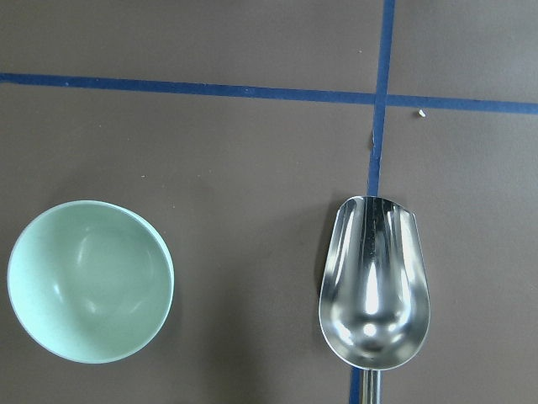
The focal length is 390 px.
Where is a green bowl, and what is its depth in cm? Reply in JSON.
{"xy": [90, 269], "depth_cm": 36.6}
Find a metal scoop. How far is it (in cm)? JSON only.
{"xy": [374, 299], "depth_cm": 34.8}
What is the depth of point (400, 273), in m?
0.351
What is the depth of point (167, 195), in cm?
36.5
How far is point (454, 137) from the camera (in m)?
0.360
